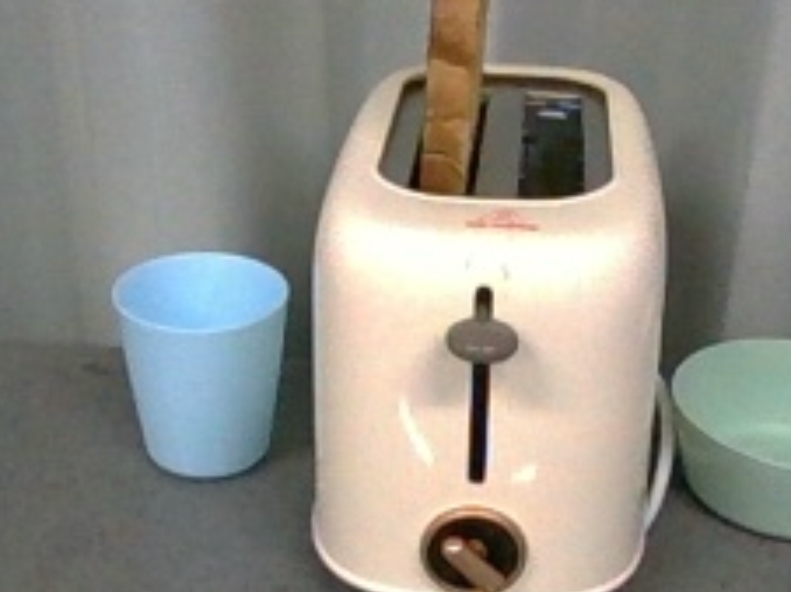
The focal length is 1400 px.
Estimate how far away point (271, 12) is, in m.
0.676
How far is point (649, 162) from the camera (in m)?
0.550
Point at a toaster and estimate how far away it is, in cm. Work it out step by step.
Pixel: (488, 320)
Edges: (313, 338), (659, 338)
Size in the image = 659 - 313 = 346 px
Physical size ≈ 12.4 cm
Distance = focal length * physical size / size in the image = 1400 * 12.4 / 346 = 50.2 cm
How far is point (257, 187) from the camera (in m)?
0.712
